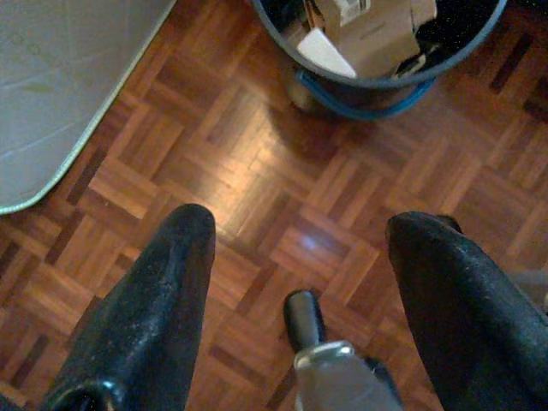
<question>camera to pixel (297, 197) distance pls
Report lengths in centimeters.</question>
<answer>65.9cm from the camera.</answer>
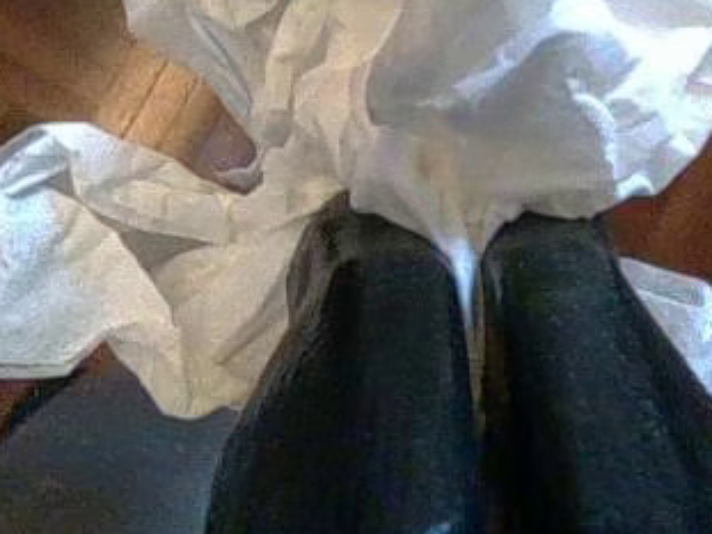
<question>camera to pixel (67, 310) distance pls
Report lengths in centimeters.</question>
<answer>10.8cm from the camera.</answer>
